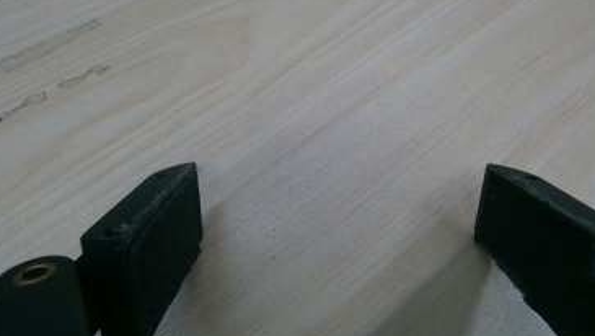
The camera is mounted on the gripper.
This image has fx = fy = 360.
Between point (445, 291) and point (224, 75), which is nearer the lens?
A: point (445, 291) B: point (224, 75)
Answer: A
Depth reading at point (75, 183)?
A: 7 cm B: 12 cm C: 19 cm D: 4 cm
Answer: B
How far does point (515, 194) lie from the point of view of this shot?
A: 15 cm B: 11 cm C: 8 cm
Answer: C
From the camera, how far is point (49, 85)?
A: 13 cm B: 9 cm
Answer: A
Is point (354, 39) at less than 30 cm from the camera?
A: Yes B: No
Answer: A
